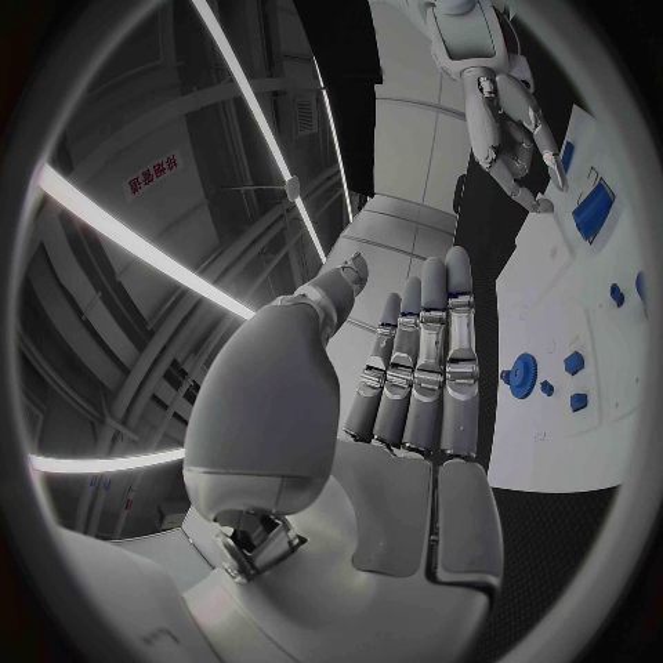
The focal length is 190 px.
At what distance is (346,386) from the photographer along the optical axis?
124.5 cm

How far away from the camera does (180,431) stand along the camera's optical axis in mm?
1732

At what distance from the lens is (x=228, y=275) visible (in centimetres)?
180.5

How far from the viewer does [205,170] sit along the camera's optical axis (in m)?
1.617

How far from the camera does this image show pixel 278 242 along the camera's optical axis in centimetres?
263.3

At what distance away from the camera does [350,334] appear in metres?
1.486

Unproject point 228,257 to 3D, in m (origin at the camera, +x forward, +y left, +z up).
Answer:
(1.730, 1.101, 0.625)

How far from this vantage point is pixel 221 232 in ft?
6.740

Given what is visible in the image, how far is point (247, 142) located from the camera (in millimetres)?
1963

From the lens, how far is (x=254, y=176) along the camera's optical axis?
2288 mm
